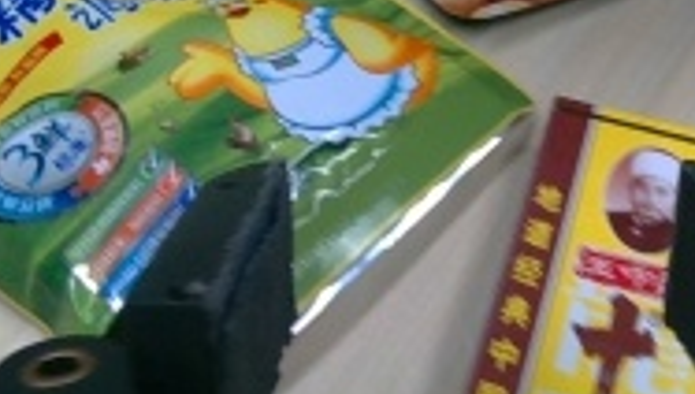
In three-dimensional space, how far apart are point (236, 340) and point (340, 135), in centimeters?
14
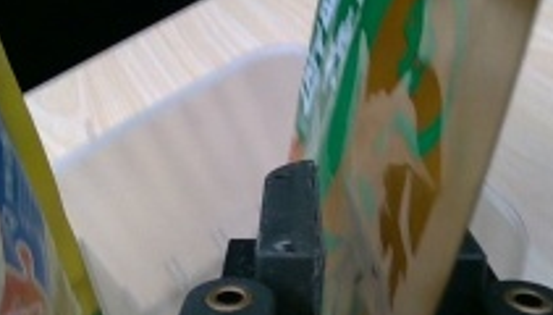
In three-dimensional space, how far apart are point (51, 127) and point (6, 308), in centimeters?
26
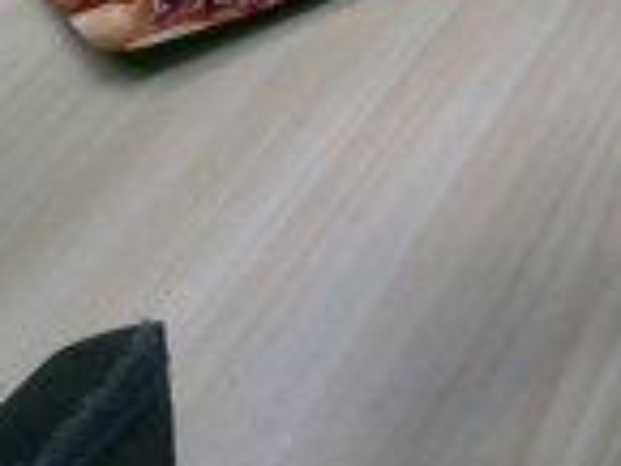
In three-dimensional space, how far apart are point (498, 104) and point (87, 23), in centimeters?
11
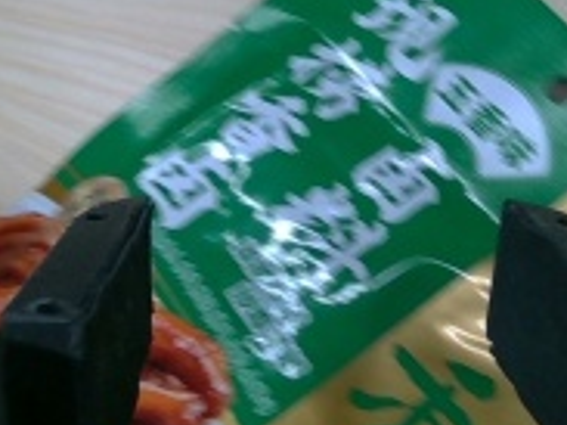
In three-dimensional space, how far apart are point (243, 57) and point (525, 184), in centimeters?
9
